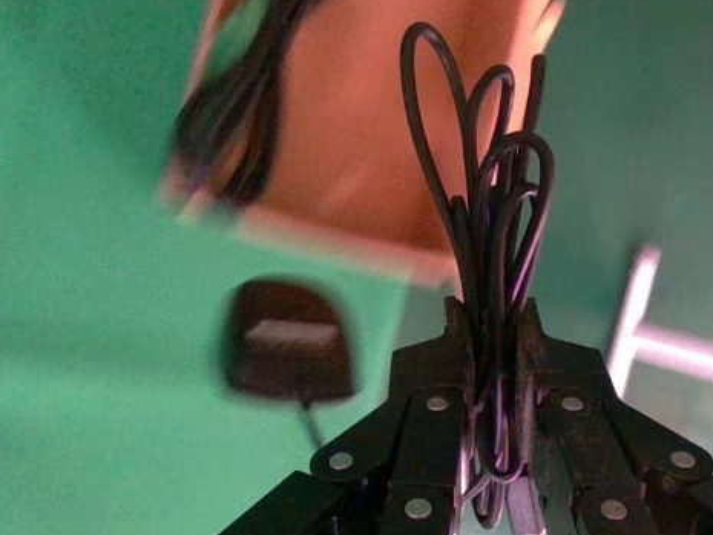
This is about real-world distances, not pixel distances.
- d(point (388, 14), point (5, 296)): 287 mm
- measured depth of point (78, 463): 395 mm
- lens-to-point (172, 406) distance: 417 mm
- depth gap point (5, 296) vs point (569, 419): 264 mm
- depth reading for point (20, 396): 377 mm
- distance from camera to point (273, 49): 421 mm
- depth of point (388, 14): 458 mm
